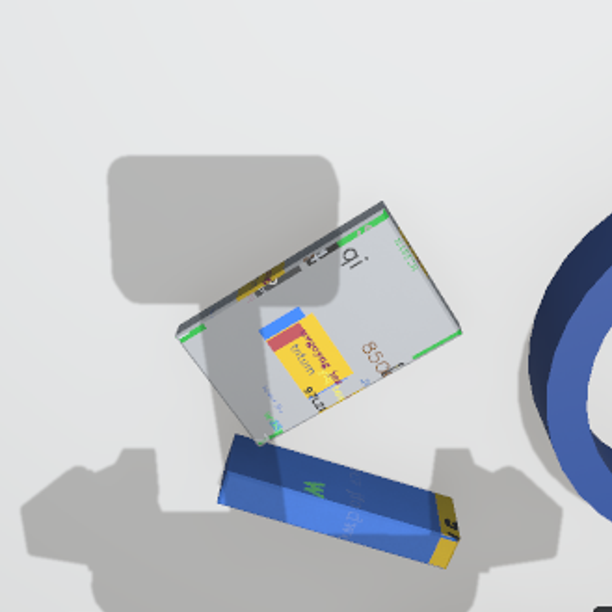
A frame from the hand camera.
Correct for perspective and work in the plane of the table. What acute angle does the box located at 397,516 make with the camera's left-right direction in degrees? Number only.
18
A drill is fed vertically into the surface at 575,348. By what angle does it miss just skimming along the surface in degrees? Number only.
90
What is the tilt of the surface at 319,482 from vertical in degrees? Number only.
0
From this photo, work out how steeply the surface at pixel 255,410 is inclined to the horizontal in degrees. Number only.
0
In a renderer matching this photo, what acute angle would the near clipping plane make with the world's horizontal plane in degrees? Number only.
22
